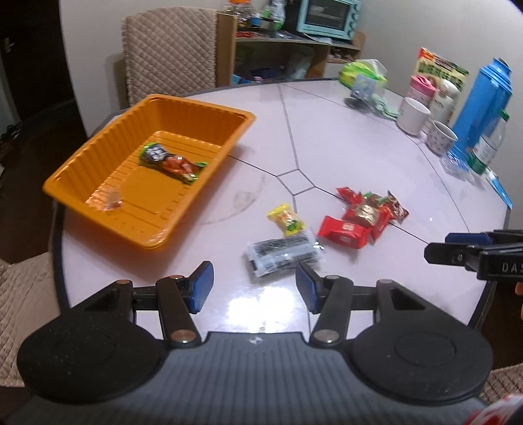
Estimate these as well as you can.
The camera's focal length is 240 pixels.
To head to the orange tray at (x=98, y=144), should the grey-black packet at (x=283, y=254) move down or up in the image?
Up.
Looking at the picture, would you say the orange tray at (x=98, y=144) is left or right of the grey-black packet at (x=283, y=254)?
Left.
In this gripper camera view, is the grey-black packet at (x=283, y=254) narrow enough to fit between fingers that open to 9 cm? Write 1 for yes and 0 for no.
1
